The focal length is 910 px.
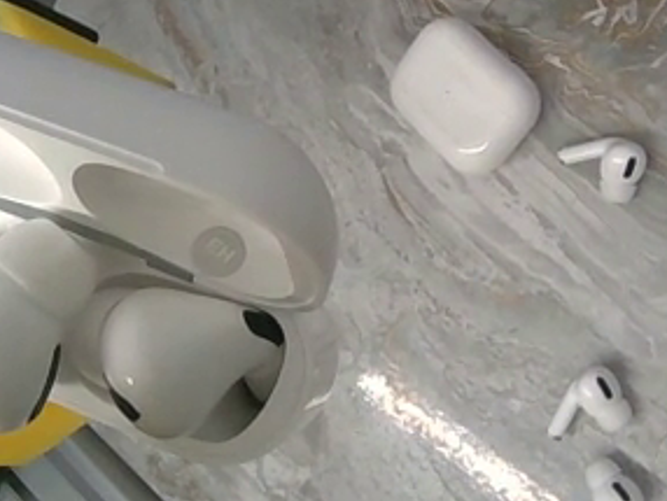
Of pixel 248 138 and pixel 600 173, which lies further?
pixel 600 173

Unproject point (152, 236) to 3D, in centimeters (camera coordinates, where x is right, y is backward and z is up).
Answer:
(-1.9, -10.0, 0.2)

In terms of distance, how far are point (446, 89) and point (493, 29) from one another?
0.116 ft

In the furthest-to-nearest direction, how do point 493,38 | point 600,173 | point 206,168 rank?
point 493,38 → point 600,173 → point 206,168

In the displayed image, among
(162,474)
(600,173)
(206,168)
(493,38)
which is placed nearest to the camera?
(206,168)

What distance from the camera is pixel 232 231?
0.307 ft

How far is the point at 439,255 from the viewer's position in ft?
1.18

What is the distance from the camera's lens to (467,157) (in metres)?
0.33

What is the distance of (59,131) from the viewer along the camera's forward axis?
91 millimetres

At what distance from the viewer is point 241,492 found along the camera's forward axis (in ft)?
1.37

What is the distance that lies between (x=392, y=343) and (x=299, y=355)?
0.886ft

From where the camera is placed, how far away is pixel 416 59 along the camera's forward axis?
13.53 inches

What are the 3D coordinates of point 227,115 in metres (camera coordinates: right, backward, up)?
(-0.011, -0.094, 0.014)

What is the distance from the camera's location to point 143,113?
92 mm

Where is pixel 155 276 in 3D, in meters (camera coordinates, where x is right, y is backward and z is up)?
(-0.020, -0.105, -0.003)

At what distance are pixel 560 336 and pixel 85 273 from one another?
0.25m

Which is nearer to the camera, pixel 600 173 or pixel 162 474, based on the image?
pixel 600 173

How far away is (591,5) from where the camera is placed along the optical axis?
1.062 ft

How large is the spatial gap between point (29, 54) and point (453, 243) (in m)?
0.27

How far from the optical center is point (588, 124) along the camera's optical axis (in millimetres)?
324

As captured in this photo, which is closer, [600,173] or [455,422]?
[600,173]

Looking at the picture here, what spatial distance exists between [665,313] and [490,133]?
0.09 meters
